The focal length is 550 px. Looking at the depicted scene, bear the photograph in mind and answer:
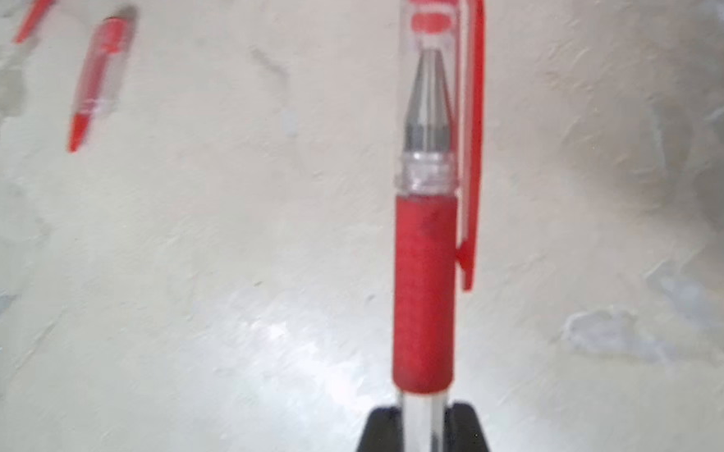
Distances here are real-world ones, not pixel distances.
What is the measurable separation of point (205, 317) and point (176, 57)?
89 millimetres

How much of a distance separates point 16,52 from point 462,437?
0.24 metres

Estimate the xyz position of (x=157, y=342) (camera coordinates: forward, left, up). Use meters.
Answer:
(0.224, 0.075, -0.038)

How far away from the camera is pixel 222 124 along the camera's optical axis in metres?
0.20

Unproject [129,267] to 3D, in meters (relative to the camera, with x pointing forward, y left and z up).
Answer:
(0.225, 0.087, -0.012)

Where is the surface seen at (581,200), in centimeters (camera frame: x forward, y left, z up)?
(15.6, -6.4, 0.7)

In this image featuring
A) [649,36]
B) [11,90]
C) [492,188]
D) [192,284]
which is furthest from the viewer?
[11,90]

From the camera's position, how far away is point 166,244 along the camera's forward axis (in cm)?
21.7

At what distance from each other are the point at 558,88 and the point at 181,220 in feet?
0.46

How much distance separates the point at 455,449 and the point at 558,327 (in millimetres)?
88

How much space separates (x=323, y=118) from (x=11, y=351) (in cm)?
16.9

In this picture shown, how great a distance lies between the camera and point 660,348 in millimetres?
153

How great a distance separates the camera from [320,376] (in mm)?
198

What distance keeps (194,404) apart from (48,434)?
0.07 metres

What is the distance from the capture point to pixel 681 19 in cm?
13.8

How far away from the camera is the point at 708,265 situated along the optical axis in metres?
0.14

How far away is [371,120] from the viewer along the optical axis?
0.18 metres

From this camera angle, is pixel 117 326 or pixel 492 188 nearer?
pixel 492 188

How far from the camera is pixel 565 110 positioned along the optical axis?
0.504 feet

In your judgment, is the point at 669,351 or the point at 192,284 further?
the point at 192,284

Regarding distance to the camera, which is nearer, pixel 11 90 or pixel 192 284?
pixel 192 284

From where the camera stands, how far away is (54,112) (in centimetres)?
23.2

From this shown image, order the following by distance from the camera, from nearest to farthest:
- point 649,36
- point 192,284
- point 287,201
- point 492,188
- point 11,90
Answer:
1. point 649,36
2. point 492,188
3. point 287,201
4. point 192,284
5. point 11,90
